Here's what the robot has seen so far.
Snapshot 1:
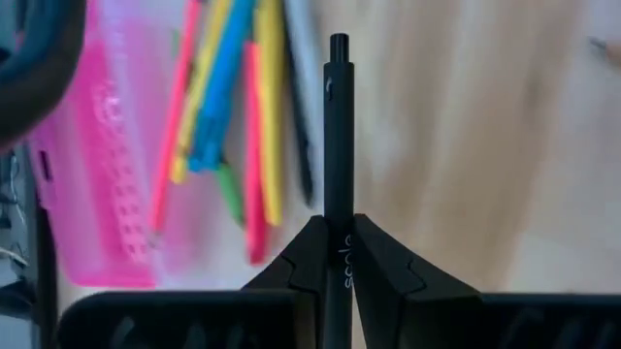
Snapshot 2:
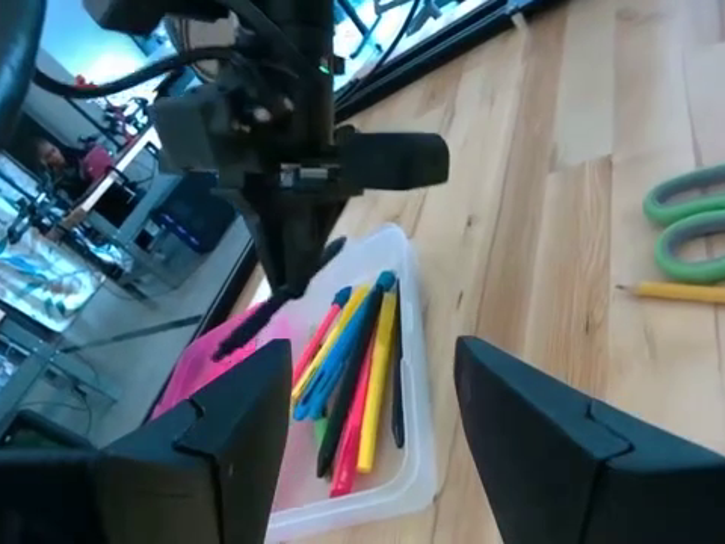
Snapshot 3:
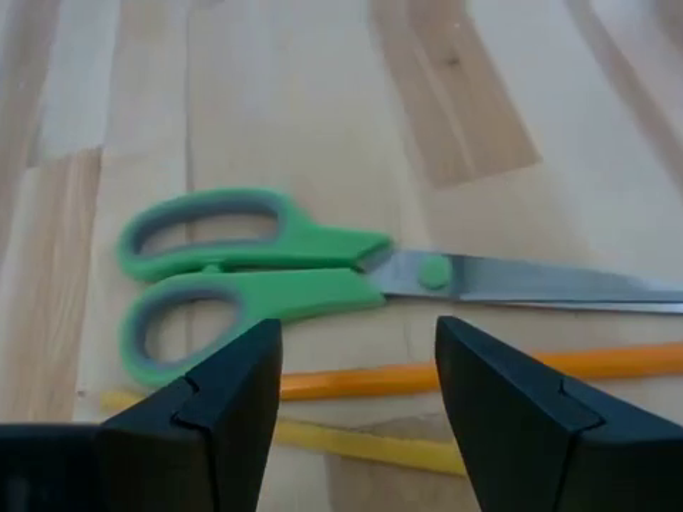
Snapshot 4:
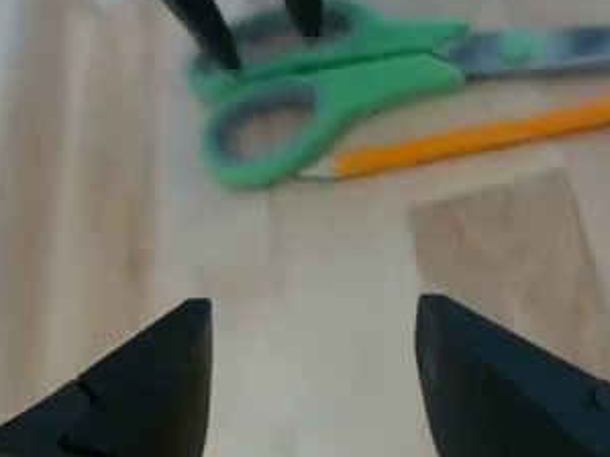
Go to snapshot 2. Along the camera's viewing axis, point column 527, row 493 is 0.076m out.
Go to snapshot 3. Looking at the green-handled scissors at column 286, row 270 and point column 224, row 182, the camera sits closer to the green-handled scissors at column 286, row 270.
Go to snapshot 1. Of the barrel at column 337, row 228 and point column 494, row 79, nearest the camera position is the barrel at column 337, row 228.
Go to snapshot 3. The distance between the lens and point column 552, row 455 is 0.063m.
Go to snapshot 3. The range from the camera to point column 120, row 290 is 0.175m.
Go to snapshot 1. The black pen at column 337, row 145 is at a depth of 0.100m.
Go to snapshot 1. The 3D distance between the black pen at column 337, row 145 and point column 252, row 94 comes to 0.098m.
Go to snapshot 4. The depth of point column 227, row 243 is 0.223m.
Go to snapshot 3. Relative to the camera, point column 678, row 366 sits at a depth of 0.126m.
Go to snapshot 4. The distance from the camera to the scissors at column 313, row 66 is 0.233m.
